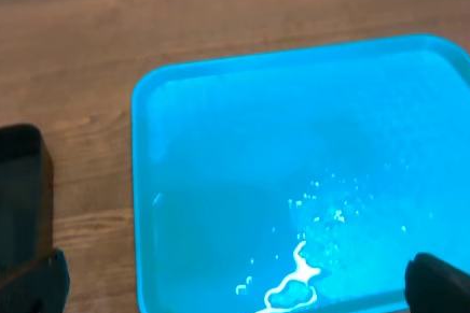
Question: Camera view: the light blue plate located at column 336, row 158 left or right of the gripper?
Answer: right

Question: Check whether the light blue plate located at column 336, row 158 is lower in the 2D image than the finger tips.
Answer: no

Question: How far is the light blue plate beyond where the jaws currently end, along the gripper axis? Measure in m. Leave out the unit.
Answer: 0.244

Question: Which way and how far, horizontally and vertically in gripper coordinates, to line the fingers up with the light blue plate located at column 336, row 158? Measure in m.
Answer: 0.100 right / 0.098 down

